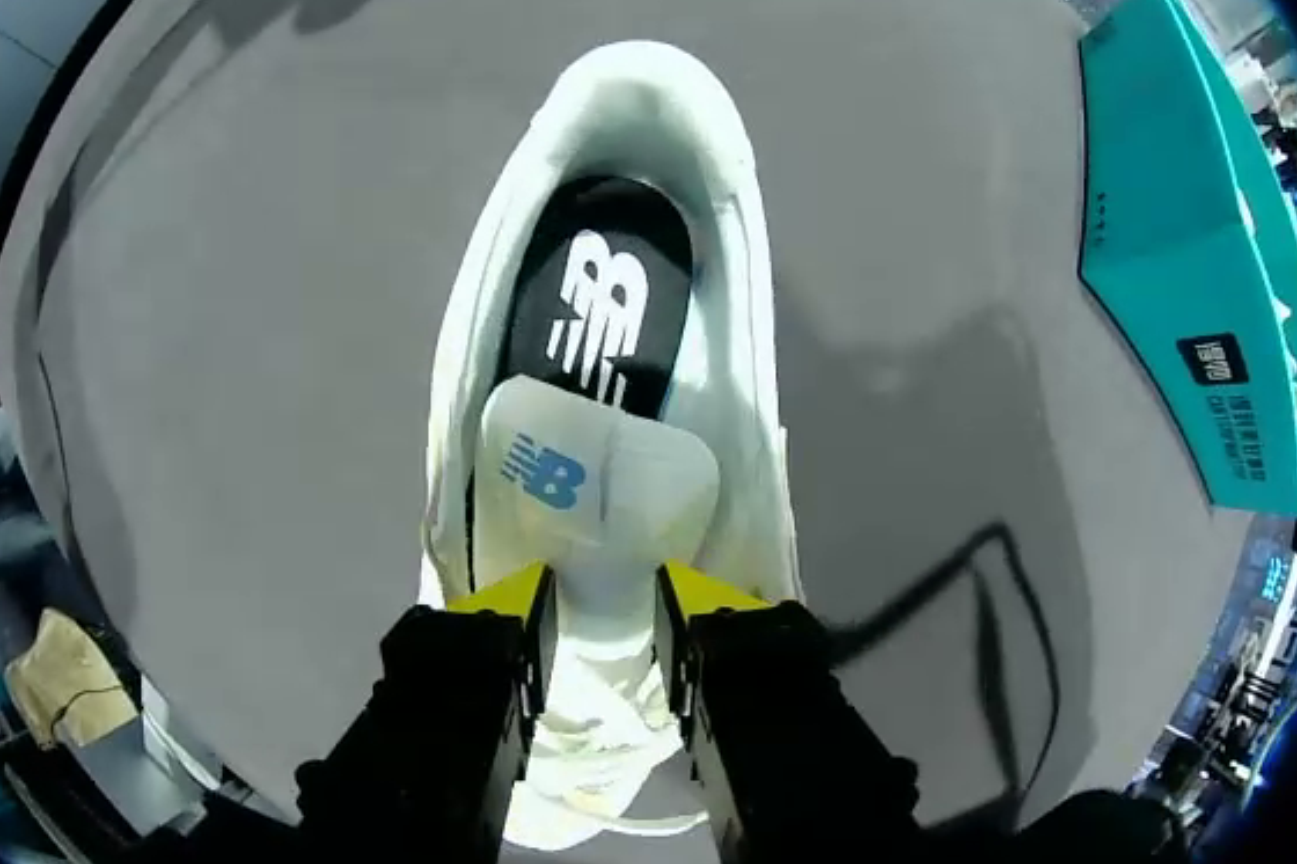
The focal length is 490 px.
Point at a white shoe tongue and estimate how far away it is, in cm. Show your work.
Position in the image: (603, 492)
Endpoints: (476, 486), (691, 558)
Span in the image = √((691 − 476)² + (558 − 486)²) = 227 px
True span ≈ 5.5 cm
Distance = focal length × true span ÷ span in the image = 490 × 5.5 ÷ 227 = 11.9 cm
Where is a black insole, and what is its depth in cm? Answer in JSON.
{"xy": [603, 288], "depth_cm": 16.2}
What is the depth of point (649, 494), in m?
0.11
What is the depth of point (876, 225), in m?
0.20
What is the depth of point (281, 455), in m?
0.20
